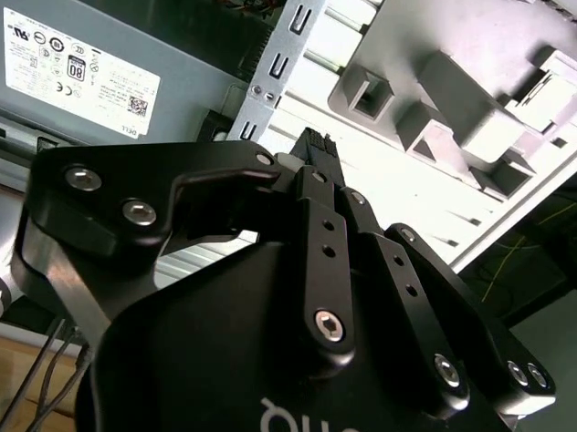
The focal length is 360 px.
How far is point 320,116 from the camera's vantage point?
364 mm

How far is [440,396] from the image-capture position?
6.8cm

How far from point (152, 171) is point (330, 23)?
0.280 metres

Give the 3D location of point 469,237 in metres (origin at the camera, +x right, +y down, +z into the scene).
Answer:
(0.228, 0.027, 0.455)

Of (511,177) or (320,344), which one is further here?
(511,177)

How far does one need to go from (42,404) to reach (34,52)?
55.8cm

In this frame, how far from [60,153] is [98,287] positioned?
3.1 cm

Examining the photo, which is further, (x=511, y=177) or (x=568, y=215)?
(x=568, y=215)

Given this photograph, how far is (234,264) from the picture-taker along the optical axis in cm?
8.2

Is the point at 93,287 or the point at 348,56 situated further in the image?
the point at 348,56

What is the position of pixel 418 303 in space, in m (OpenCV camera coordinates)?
(0.032, 0.022, 0.089)

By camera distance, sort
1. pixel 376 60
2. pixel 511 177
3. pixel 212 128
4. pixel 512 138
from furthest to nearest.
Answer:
pixel 511 177
pixel 376 60
pixel 512 138
pixel 212 128

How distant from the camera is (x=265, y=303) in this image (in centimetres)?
7.6

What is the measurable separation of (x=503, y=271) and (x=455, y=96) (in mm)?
1630

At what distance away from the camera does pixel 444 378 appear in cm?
7.1

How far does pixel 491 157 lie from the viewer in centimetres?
22.3

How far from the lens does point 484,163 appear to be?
0.381 metres

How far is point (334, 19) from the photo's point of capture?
30.8 cm

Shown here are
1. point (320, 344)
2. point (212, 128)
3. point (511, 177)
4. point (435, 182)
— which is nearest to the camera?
point (320, 344)

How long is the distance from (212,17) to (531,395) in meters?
0.318

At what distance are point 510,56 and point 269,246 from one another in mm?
333

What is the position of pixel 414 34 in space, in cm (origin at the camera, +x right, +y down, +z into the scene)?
(10.8, -15.6, 30.9)

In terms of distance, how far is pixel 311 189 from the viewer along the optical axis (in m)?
0.119
